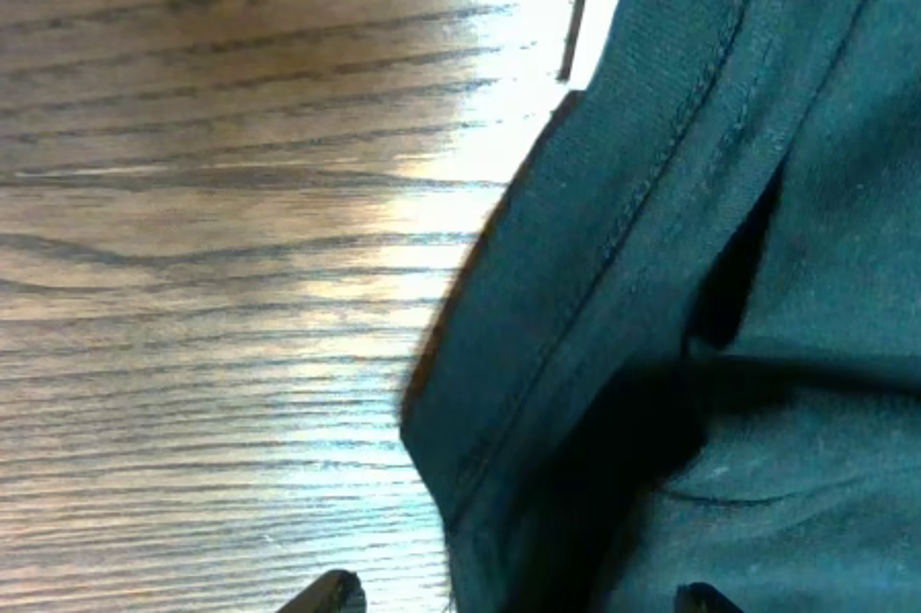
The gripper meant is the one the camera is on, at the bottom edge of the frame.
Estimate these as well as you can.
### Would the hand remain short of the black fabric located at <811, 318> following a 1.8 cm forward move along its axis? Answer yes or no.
Yes

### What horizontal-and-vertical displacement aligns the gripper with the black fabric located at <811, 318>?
Right by 5.5 cm, then up by 2.6 cm

